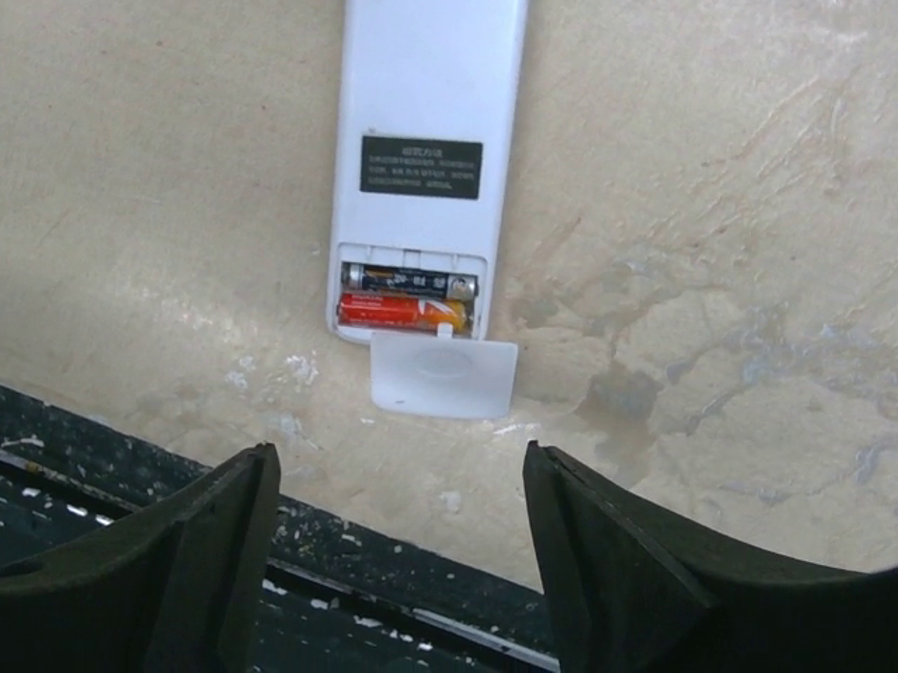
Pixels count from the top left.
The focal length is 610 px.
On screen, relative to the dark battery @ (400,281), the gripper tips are lower.
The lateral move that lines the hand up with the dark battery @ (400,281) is 0.1cm left.
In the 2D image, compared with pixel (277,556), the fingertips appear higher.
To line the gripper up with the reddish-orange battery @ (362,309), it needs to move 1.4cm left.
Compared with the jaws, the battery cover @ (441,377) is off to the right.
